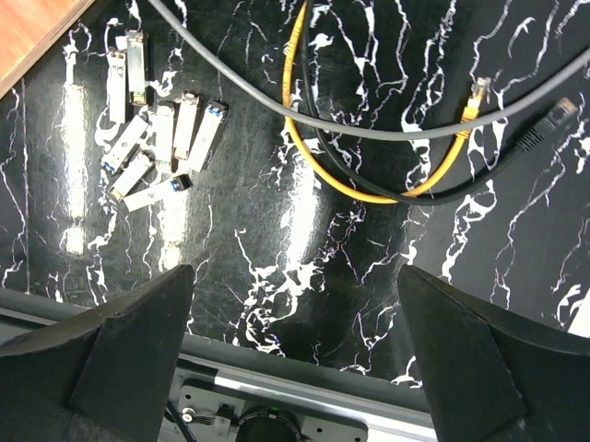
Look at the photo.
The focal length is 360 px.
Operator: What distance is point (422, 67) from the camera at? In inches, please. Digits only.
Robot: 10.6
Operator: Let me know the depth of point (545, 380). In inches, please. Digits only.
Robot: 2.4
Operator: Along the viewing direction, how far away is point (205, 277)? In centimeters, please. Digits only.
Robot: 34.3
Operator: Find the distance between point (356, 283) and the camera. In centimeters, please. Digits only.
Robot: 32.7
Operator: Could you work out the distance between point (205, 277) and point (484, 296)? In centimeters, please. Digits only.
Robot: 25.5
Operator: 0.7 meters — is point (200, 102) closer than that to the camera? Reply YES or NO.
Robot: YES
